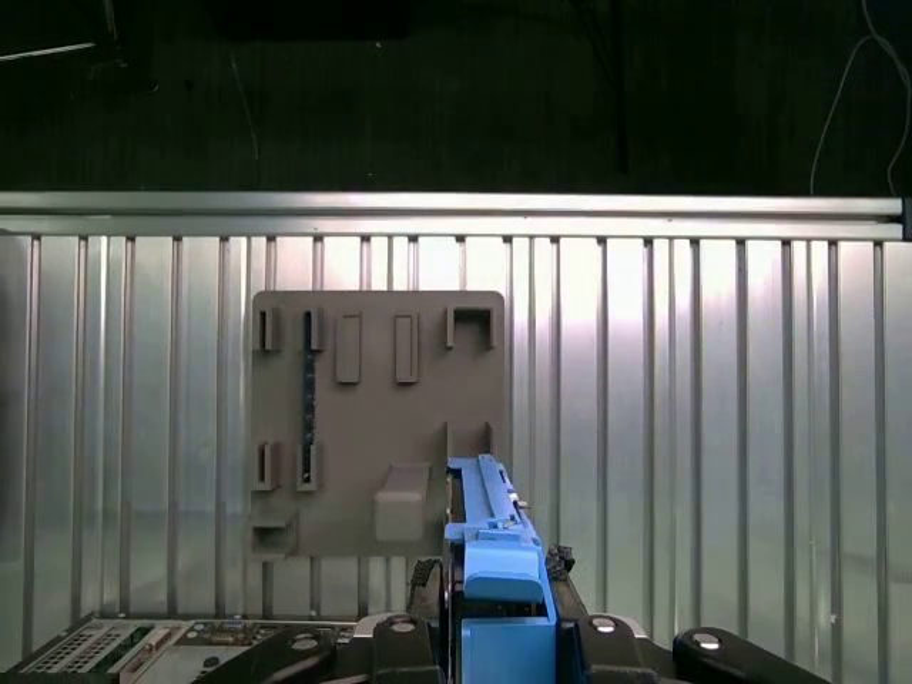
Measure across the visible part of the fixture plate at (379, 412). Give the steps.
Physical size ≈ 21.3 cm
Edges: (251, 425), (510, 425)
Size in pixels = 510 - 251 = 259 px
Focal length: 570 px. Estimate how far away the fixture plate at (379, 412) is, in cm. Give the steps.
Depth = focal length × physical size / size in pixels = 570 × 21.3 / 259 = 46.9 cm
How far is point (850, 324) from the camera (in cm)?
47.7
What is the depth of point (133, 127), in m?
1.28
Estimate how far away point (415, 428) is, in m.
0.46
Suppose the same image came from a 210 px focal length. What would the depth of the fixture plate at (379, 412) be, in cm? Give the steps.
Depth = focal length × physical size / size in pixels = 210 × 21.3 / 259 = 17.3 cm
